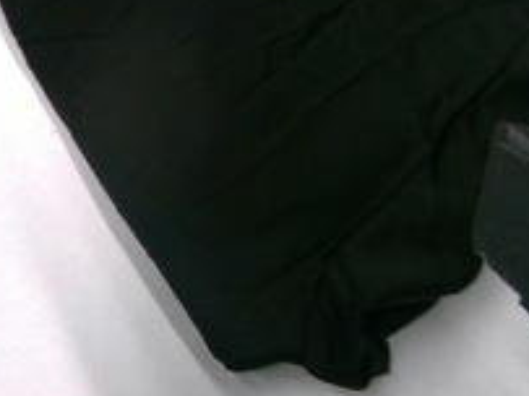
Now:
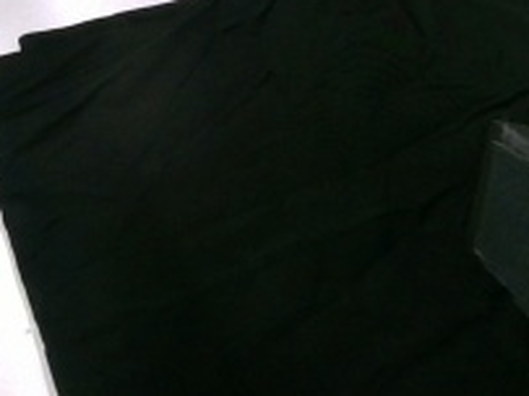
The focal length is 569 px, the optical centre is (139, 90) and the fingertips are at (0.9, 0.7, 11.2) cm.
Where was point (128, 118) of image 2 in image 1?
out of view
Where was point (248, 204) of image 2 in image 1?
[213, 25]
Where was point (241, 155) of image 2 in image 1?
out of view
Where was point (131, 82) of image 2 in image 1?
out of view
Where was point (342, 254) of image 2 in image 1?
[284, 44]
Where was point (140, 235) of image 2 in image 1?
[134, 51]
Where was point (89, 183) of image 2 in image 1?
[91, 24]
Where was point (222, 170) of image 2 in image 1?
[191, 7]
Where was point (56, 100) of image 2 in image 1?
out of view
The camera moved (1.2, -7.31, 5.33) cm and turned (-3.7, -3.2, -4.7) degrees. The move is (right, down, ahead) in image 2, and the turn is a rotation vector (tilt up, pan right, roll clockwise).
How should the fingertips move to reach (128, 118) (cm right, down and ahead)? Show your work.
Match in image 1: out of view, so can't triangulate
Estimated depth ~ 19.4 cm
Right of the camera = (x - centre x) * depth / focal length = (128 - 139) * 19.4 / 569 = -0.4 cm
Down from the camera = (y - centre y) * depth / focal length = (118 - 90) * 19.4 / 569 = 1.0 cm
From the fingertips = (right, down, depth) - fingertips = (-0.4, 1.0, 19.4) - (0.9, 0.7, 11.2) = (-1.3, 0.3, 8.2) cm
Between the fingers? no
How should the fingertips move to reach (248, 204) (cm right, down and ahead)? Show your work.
Match in image 1: (213, 25)
Lens distortion: small
Without the rotation = (213, 25) rotated by (3.7, 3.2, 4.7) degrees = (253, -6)
Parallax in y = -6 - 204 = -210 px
Pixels from centre = -6 - 90 = -96 px
Depth = (focal length * move down - pixels from centre * move ahead) / parallax = (569 * (-7.31) - (-96) * 5.33) / (-210) = (-4159.39 - (-511.68)) / (-210) = -3647.71 / (-210) = 17.4 cm
Right of the camera = (x - centre x) * depth / focal length = (248 - 139) * 17.4 / 569 = 3.3 cm
Down from the camera = (y - centre y) * depth / focal length = (204 - 90) * 17.4 / 569 = 3.5 cm
From the fingertips = (right, down, depth) - fingertips = (3.3, 3.5, 17.4) - (0.9, 0.7, 11.2) = (2.4, 2.8, 6.2) cm
Between the fingers? no
